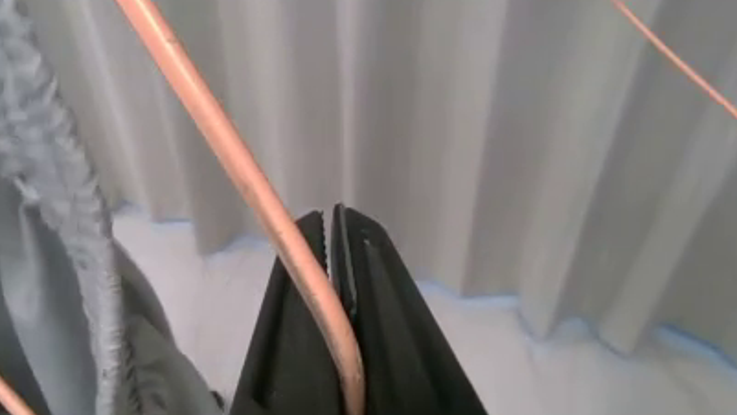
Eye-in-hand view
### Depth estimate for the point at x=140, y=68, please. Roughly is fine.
Somewhere near 126 centimetres.

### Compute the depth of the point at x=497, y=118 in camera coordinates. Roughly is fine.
112 centimetres or so.

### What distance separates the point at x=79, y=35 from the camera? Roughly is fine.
I'd estimate 128 centimetres.

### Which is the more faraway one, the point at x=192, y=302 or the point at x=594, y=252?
The point at x=192, y=302 sits farther back.

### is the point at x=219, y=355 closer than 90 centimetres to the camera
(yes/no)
no

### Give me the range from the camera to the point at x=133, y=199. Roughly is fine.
157 centimetres from the camera.

